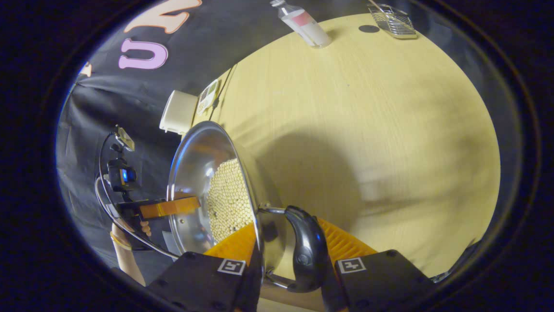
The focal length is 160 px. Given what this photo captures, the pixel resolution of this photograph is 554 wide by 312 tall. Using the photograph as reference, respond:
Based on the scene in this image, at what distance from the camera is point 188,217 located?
9.70 inches

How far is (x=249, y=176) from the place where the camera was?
114 millimetres

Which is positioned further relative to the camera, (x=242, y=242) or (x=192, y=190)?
(x=192, y=190)

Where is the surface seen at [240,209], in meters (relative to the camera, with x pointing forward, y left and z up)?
(0.204, 0.054, -0.086)

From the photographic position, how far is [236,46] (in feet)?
1.220

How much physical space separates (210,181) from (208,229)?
0.106 metres

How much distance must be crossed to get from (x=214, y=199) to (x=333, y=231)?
8.39 inches

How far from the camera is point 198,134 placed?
209mm

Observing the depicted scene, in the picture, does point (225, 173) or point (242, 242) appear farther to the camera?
point (225, 173)

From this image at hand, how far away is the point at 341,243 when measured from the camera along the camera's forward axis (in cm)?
8.2

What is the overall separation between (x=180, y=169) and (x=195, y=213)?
0.101 metres

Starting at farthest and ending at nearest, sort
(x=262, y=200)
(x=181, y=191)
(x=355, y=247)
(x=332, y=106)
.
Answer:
(x=181, y=191) > (x=332, y=106) > (x=262, y=200) > (x=355, y=247)

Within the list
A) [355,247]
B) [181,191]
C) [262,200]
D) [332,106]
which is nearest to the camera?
[355,247]

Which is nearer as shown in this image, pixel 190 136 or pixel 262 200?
pixel 262 200

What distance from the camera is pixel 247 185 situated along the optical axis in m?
0.108

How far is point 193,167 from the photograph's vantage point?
0.248 metres

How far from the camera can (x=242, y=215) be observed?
200 millimetres

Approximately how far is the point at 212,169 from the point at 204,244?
16.6 centimetres

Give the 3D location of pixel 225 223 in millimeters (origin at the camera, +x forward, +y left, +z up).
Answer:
(222, 86, -125)

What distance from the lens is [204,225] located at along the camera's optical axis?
249 millimetres

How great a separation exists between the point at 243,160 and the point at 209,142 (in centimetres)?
12.4

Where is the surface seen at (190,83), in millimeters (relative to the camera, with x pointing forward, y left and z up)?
(509, 367, 340)
